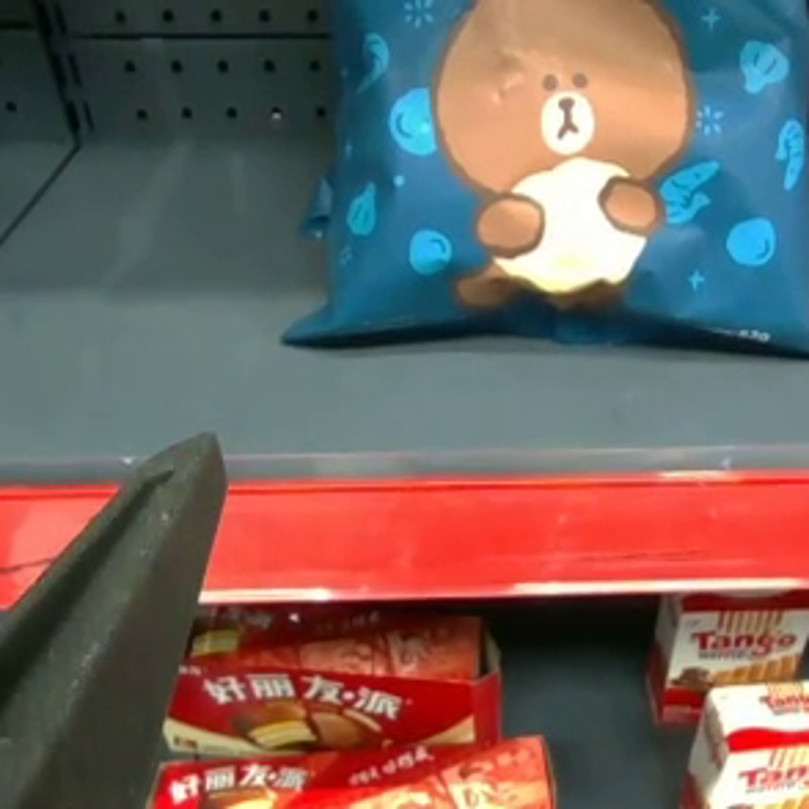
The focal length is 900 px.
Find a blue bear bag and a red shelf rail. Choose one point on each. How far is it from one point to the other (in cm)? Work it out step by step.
Blue bear bag: pixel (559, 202), depth ≈ 30.3 cm
Red shelf rail: pixel (579, 535), depth ≈ 30.5 cm
Offset across the image ≈ 11.3 cm
Depth offset = 30.5 - 30.3 = 0.2 cm
Total distance = sqrt(offset across the image^2 + depth offset^2) = sqrt(11.3^2 + 0.2^2) = 11.3 cm
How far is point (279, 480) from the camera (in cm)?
29.5
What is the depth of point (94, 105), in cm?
49.0
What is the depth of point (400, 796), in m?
0.533
